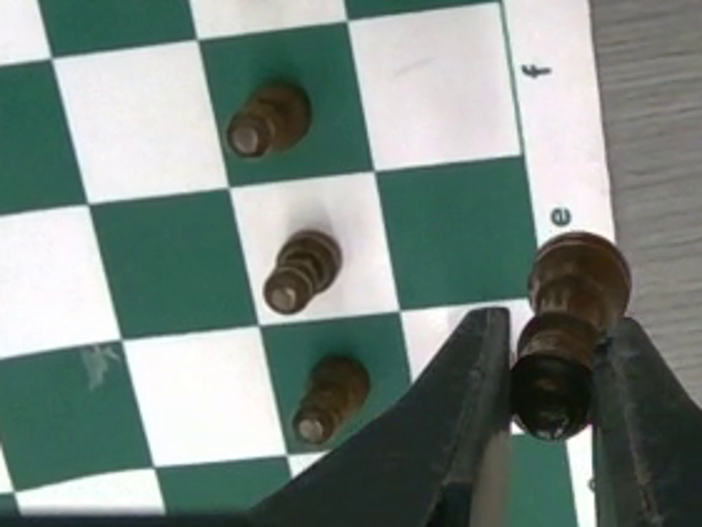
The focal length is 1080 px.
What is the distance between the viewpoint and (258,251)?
28.3 cm

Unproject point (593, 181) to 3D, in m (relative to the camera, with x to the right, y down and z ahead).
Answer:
(0.059, -0.020, 0.258)

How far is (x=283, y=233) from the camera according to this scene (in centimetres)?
28.0

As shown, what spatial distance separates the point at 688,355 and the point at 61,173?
16.4cm

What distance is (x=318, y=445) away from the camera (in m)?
0.295

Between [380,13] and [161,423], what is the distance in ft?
0.410

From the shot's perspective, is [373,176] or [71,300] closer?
[373,176]

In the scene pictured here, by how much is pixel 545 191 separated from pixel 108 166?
10.9 centimetres

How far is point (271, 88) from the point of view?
0.263 meters

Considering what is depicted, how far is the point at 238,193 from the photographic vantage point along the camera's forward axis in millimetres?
280

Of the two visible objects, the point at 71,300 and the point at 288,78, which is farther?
the point at 71,300

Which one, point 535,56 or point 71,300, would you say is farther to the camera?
point 71,300

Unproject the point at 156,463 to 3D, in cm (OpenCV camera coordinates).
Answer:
(-5.0, 5.3, 30.8)

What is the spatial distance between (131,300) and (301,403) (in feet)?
0.181

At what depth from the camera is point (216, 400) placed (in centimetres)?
29.9

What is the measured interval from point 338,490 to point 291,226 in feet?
0.642

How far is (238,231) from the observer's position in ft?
0.928

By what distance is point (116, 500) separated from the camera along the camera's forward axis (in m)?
0.315

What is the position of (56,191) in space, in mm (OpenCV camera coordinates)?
(-72, -19, 290)

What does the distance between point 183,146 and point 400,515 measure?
8.26 inches

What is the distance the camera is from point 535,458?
0.284m
